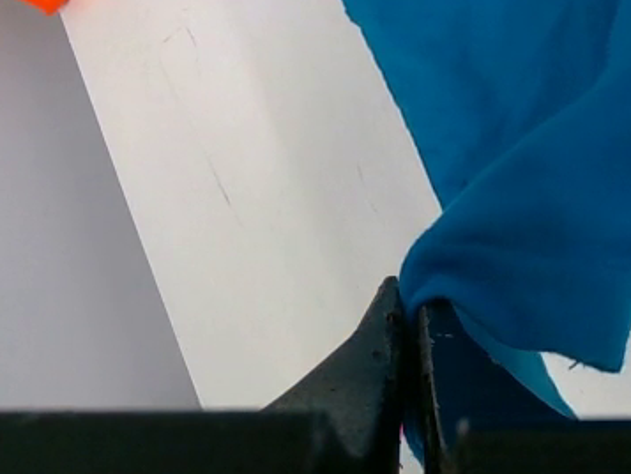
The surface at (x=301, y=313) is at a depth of 42.6 cm.
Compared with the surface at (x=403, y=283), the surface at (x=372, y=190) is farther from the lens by 21.5 cm.
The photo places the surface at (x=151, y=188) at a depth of 51.0 cm.
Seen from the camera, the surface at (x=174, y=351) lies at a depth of 56.1 cm.
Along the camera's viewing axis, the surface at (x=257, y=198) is 42.3 cm out.
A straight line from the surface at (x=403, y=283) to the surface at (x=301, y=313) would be 29.2 cm long.
